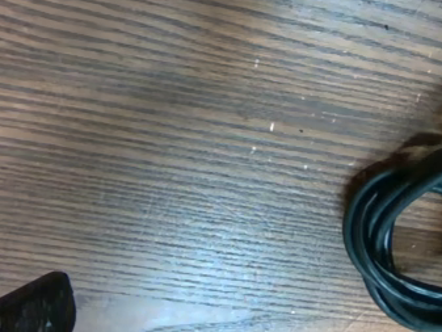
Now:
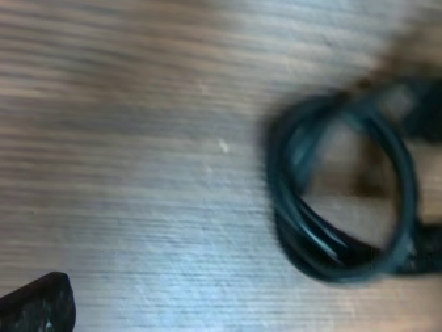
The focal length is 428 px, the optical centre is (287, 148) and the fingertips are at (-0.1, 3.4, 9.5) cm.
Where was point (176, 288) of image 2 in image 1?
[208, 264]
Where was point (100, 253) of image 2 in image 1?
[136, 221]
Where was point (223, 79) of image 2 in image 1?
[276, 54]
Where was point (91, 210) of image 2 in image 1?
[131, 177]
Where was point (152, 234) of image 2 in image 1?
[190, 207]
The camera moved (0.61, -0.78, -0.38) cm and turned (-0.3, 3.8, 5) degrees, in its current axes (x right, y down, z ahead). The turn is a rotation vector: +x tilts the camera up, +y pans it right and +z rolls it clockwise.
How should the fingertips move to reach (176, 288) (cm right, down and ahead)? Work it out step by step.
Match in image 1: (208, 264)
Lens distortion: small
Corrected for the turn = (208, 264) rotated by (0.3, -3.8, -5) degrees = (189, 271)
Shift in y = 271 - 288 = -17 px
Pixels from centre = 271 - 148 = 123 px
Depth = (focal length * move down - pixels from centre * move ahead) / shift = (428 * (-0.78) - 123 * (-0.38)) / (-17) = (-333.84 - (-46.74)) / (-17) = -287.1 / (-17) = 16.9 cm
Right of the camera = (x - centre x) * depth / focal length = (176 - 287) * 16.9 / 428 = -4.4 cm
Down from the camera = (y - centre y) * depth / focal length = (288 - 148) * 16.9 / 428 = 5.5 cm
Offset = (right, down, depth) - fingertips = (-4.4, 5.5, 16.9) - (-0.1, 3.4, 9.5) = (-4.3, 2.1, 7.4) cm
Between the fingers? no
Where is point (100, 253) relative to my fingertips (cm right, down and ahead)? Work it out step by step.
Match in image 1: (136, 221)
Lens distortion: small
Corrected for the turn = (136, 221) rotated by (0.3, -3.8, -5) degrees = (111, 235)
Shift in y = 235 - 253 = -18 px
Pixels from centre = 235 - 148 = 87 px
Depth = (focal length * move down - pixels from centre * move ahead) / shift = (428 * (-0.78) - 87 * (-0.38)) / (-18) = (-333.84 - (-33.06)) / (-18) = -300.78 / (-18) = 16.7 cm
Right of the camera = (x - centre x) * depth / focal length = (100 - 287) * 16.7 / 428 = -7.3 cm
Down from the camera = (y - centre y) * depth / focal length = (253 - 148) * 16.7 / 428 = 4.1 cm
Offset = (right, down, depth) - fingertips = (-7.3, 4.1, 16.7) - (-0.1, 3.4, 9.5) = (-7.2, 0.7, 7.2) cm
Between the fingers? no
